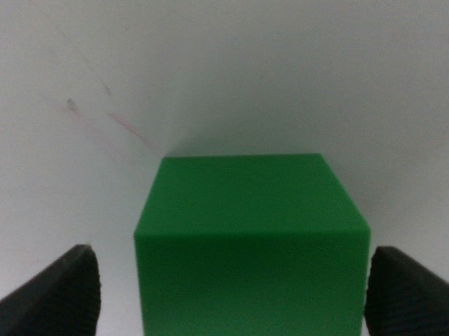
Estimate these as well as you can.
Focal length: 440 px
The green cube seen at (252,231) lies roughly 2 cm from the fingertips.
